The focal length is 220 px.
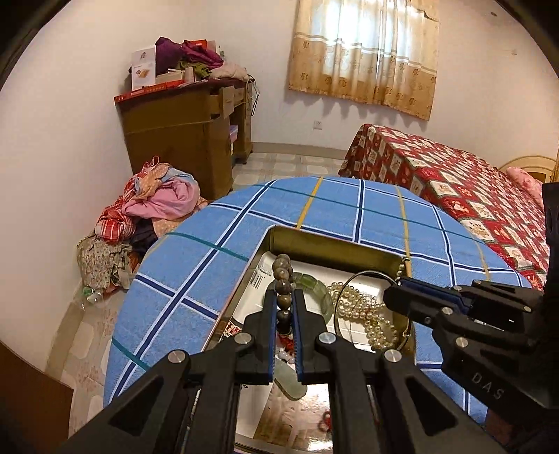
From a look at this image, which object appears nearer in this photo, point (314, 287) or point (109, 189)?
point (314, 287)

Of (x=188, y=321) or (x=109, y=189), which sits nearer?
(x=188, y=321)

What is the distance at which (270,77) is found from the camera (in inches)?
63.68

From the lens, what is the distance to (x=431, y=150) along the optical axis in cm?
85.5

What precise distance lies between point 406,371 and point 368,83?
2244mm

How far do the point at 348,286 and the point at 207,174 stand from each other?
1.096 meters

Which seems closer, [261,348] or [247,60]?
[261,348]

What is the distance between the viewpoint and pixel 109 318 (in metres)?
0.706

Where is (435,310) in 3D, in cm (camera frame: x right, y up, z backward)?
(9.3, -4.2, -10.2)

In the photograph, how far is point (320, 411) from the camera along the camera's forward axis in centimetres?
12.7

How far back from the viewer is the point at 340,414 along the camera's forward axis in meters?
0.043

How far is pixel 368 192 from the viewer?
0.367 meters

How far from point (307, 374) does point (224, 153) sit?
1.344 metres

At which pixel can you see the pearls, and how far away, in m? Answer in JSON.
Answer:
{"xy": [363, 307], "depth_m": 0.200}

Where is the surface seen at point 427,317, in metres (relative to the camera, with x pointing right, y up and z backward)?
(0.086, -0.046, -0.101)

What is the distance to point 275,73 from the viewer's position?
158.2 cm

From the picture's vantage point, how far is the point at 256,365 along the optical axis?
69mm

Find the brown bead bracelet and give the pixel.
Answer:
(282,271)

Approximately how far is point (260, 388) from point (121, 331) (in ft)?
0.468

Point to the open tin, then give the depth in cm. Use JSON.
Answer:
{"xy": [335, 244], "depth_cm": 21.8}
